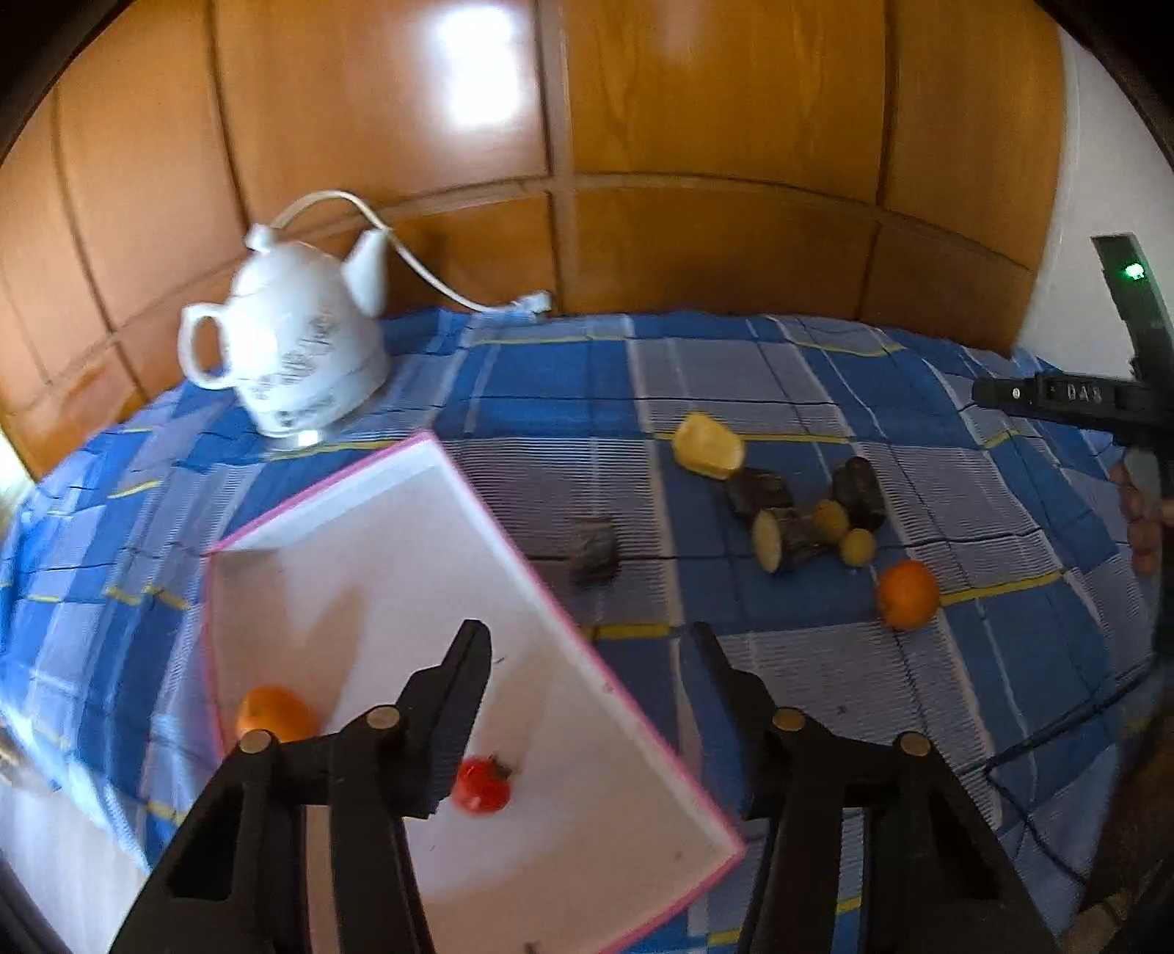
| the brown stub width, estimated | 1.0 inches. |
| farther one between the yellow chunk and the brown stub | The yellow chunk. |
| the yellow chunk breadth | 2.0 inches. |
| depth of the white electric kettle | 11.6 inches. |
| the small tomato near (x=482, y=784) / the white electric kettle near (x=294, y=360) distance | 13.0 inches. |
